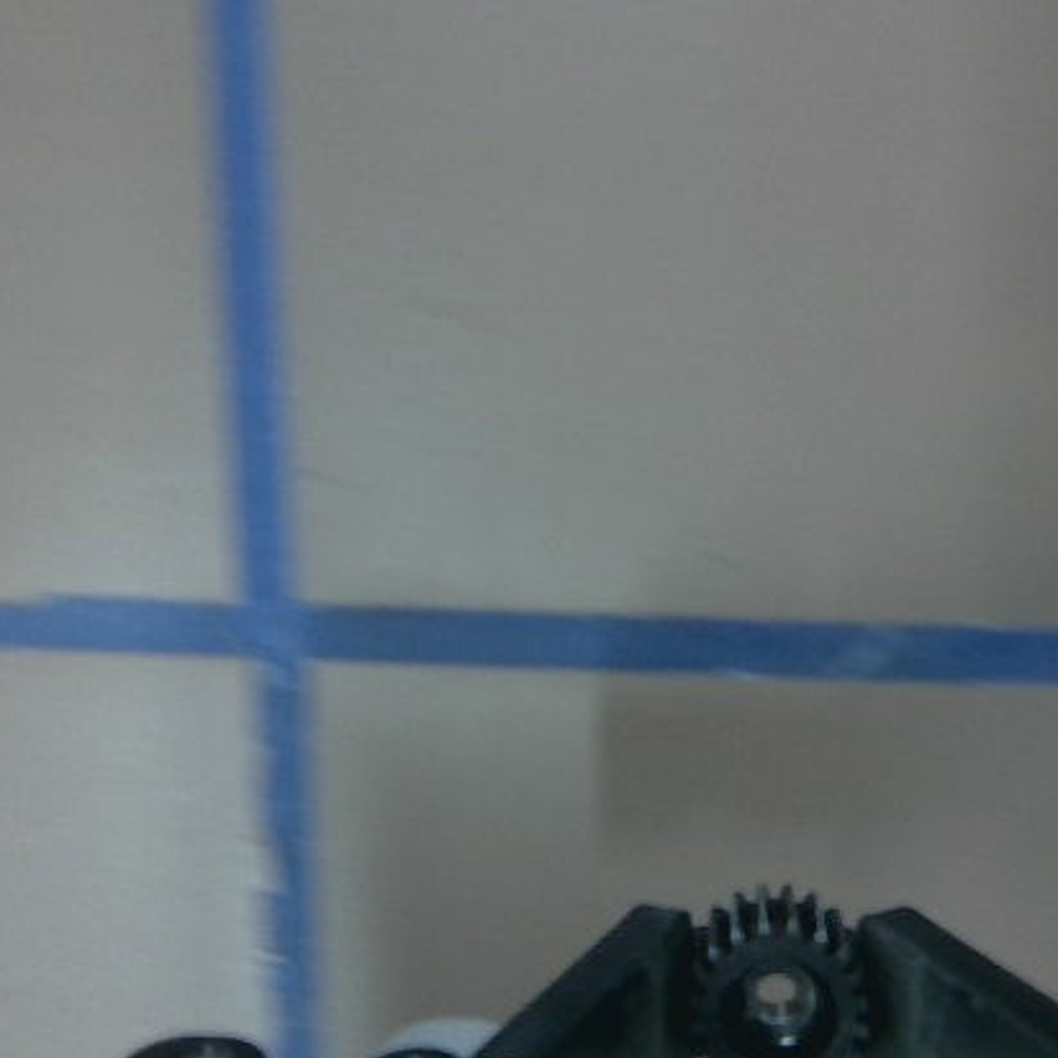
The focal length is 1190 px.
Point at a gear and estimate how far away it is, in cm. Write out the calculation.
Position in the image: (779, 1015)
Edges: (697, 992), (864, 992)
Apparent span = 864 - 697 = 167 px
Physical span ~ 1.9 cm
Depth = focal length * physical span / apparent span = 1190 * 1.9 / 167 = 13.5 cm
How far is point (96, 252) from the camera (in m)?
0.21
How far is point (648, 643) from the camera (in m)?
0.21
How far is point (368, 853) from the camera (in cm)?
21.5
